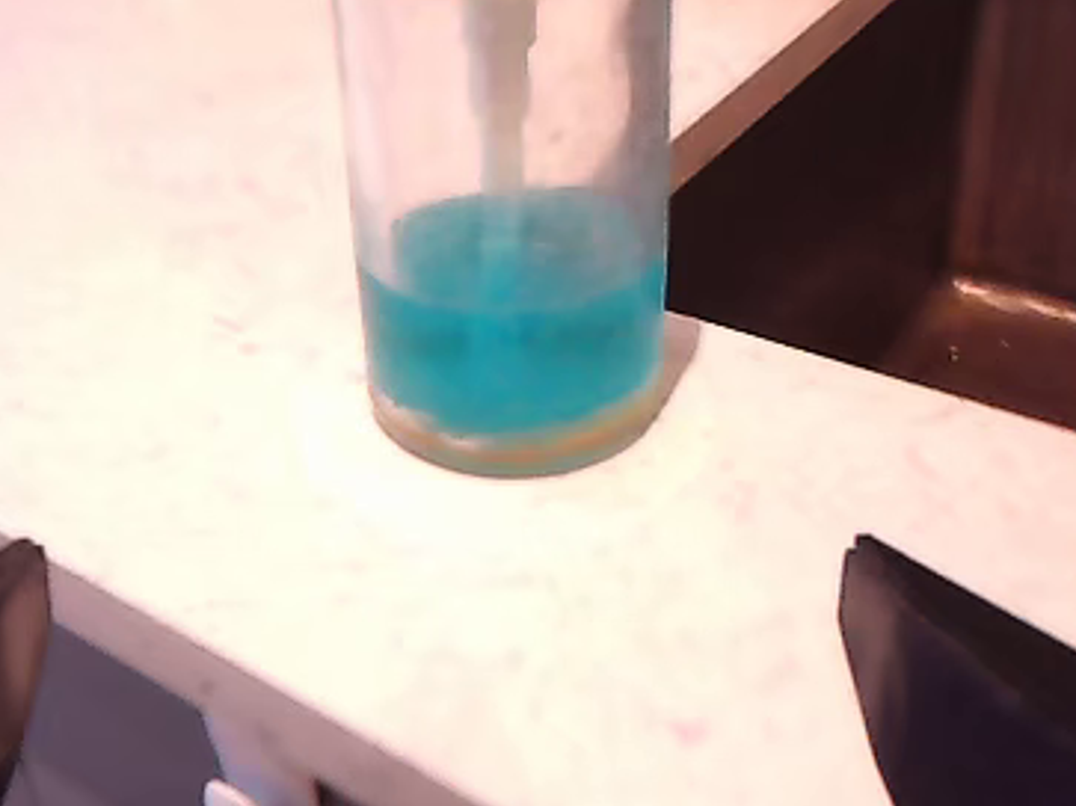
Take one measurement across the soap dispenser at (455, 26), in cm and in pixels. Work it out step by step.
Actual size: about 5.7 cm
Edges: (336, 26), (668, 26)
Apparent size = 668 - 336 = 332 px
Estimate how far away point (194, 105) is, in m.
0.439
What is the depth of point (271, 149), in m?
0.405
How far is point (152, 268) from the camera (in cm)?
34.5
